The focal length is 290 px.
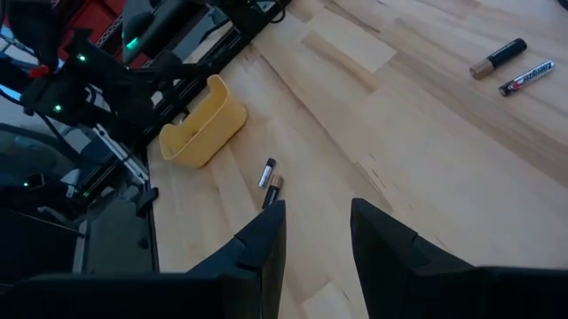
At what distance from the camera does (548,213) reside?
218 millimetres

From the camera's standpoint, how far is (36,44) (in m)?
0.39

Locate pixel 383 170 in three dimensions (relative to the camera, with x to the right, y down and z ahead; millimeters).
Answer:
(105, 10, 309)

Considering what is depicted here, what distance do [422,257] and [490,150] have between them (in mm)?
253

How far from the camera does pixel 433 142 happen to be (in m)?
0.29

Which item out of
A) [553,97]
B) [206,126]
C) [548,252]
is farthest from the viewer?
[206,126]

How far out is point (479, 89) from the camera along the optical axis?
288 millimetres

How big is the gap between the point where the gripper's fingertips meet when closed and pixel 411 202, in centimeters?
20.4

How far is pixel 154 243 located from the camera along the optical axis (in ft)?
1.57

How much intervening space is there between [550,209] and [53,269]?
9.116 ft

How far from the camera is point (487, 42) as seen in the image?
305 mm

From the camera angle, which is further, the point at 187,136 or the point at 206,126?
the point at 187,136

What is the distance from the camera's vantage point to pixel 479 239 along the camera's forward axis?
0.770ft

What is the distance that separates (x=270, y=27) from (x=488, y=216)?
1.663 ft

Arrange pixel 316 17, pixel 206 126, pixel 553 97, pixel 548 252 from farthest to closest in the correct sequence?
pixel 316 17 → pixel 206 126 → pixel 553 97 → pixel 548 252

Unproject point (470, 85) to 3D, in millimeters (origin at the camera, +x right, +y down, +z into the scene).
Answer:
(191, -79, 295)

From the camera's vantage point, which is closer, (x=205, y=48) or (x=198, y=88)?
(x=198, y=88)

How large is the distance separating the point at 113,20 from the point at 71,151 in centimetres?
106.2

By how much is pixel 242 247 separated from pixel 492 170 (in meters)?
0.27

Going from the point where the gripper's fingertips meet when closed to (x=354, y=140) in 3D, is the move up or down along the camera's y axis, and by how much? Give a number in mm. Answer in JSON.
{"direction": "up", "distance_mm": 44}

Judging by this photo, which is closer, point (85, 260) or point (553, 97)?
point (553, 97)

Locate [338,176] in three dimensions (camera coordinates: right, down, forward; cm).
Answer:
(6.2, 1.8, 33.8)

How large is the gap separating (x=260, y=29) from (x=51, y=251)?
248.9cm

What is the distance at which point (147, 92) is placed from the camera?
0.49 m

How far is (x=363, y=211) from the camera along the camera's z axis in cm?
9.0

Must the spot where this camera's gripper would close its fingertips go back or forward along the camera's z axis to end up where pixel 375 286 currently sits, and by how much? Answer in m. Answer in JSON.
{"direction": "back", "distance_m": 0.031}

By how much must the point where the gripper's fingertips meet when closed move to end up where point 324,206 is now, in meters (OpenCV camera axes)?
(0.034, 0.033, 0.222)
